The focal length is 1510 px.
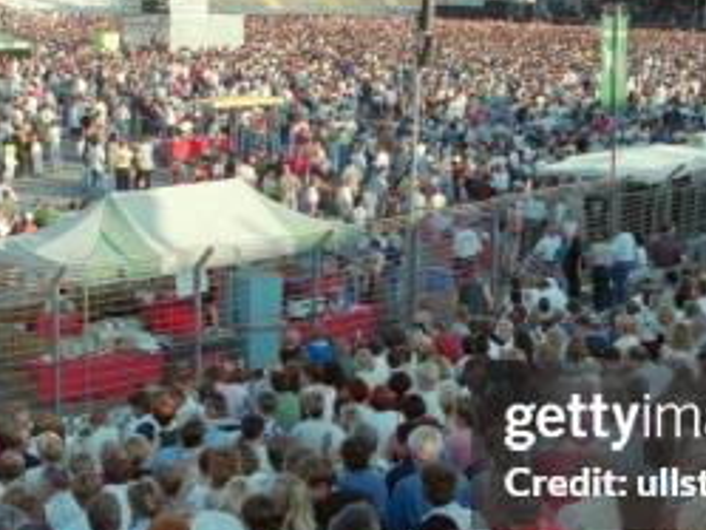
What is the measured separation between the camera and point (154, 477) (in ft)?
20.5

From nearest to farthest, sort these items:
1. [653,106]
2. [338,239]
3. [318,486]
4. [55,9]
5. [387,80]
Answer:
[318,486]
[338,239]
[653,106]
[387,80]
[55,9]

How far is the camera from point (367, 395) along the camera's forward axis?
8.23m

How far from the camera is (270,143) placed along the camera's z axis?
2622 centimetres

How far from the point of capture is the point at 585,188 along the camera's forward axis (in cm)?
1597

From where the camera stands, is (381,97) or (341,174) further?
(381,97)

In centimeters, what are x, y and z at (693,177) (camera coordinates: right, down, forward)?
(403, -104, 1799)

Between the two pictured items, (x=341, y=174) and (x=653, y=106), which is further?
(x=653, y=106)

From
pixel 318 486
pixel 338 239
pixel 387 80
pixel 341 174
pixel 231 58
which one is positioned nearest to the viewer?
pixel 318 486

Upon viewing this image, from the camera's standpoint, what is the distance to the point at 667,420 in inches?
282

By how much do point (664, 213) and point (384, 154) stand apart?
6146 mm

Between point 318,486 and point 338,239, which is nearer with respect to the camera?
point 318,486

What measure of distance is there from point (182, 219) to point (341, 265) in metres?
1.76

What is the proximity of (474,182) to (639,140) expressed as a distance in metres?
6.07

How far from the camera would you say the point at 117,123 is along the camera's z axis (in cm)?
2768

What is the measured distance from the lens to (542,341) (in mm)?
10164

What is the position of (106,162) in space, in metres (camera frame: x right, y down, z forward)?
(-3.77, -1.56, 23.00)

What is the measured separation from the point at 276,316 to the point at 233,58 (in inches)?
1078

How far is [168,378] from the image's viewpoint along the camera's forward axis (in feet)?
39.6

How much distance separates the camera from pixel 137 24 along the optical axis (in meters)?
57.6

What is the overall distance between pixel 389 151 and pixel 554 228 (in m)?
9.11

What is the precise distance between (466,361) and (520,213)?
20.8 feet

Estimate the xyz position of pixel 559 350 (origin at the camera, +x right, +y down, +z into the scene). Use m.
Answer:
(1.26, 0.52, 9.27)
